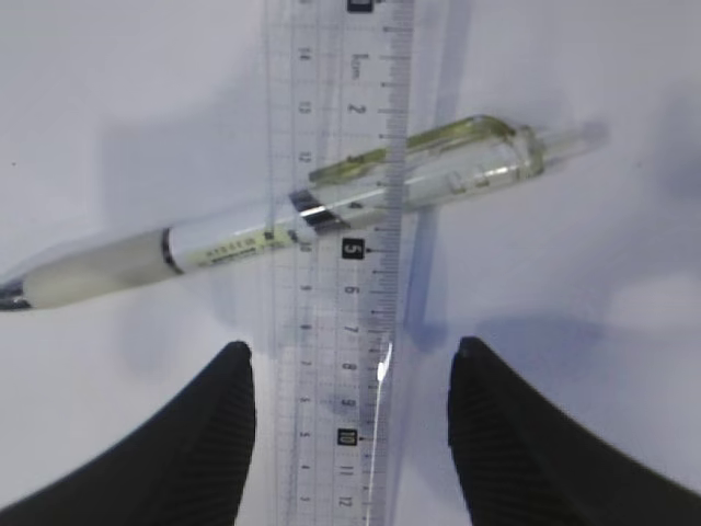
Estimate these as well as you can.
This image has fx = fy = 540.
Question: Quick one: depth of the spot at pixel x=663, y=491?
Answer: Roughly 6.5 cm.

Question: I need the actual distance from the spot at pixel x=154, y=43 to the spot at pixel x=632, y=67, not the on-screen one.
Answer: 10.4 cm or so.

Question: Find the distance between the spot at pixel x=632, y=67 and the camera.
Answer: I'd estimate 11.3 cm.

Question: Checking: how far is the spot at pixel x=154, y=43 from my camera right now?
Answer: It's 12.3 cm away.

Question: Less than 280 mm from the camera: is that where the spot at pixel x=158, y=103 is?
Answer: Yes.

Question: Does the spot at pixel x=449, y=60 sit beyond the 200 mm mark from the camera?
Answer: No.

